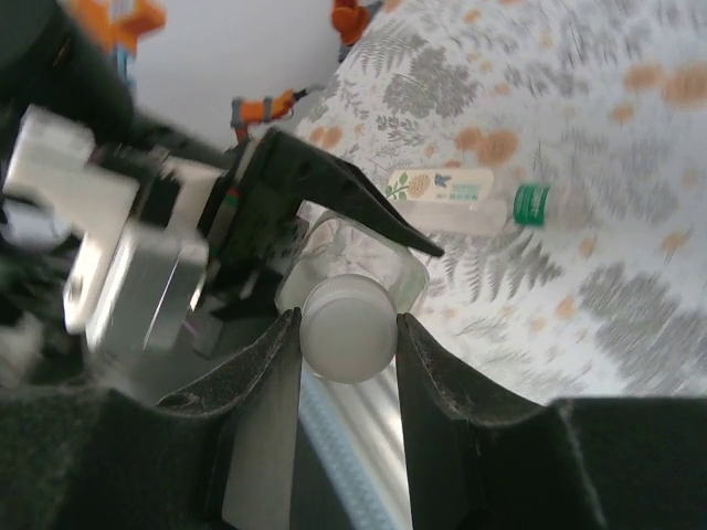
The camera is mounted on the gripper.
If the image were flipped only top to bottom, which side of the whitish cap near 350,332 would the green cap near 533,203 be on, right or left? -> right
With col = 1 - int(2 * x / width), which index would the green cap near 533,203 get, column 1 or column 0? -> column 0
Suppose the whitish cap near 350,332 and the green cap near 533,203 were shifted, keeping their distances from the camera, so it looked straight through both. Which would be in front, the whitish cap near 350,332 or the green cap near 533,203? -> the whitish cap
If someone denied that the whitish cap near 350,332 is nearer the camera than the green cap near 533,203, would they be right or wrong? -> wrong
